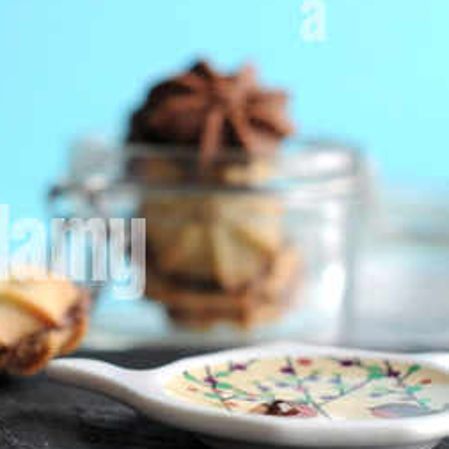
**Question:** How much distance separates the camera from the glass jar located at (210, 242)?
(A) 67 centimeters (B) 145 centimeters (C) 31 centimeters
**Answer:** (A)

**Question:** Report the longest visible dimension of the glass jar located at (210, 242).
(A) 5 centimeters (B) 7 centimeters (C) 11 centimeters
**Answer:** (C)

